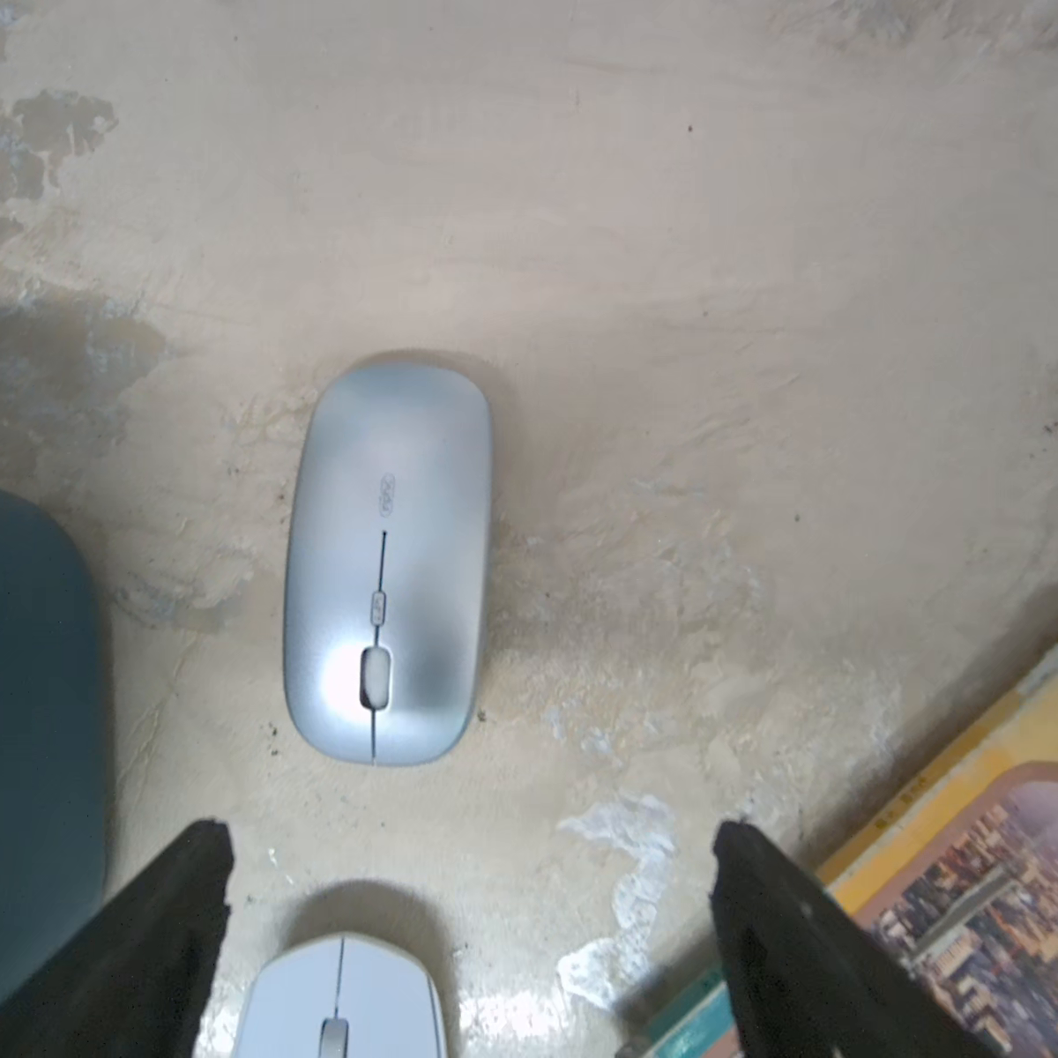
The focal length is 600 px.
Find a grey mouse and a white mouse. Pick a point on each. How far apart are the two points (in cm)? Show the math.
Grey mouse: pixel (386, 578), depth: about 16.3 cm
White mouse: pixel (345, 997), depth: about 15.5 cm
Difference across the image: about 10.1 cm
Depth difference = 16.3 - 15.5 = 0.8 cm
Total distance = sqrt(difference across the image^2 + depth difference^2) = sqrt(10.1^2 + 0.8^2) = 10.1 cm
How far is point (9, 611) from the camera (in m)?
0.139
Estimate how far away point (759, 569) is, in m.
0.183
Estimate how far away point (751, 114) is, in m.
0.203
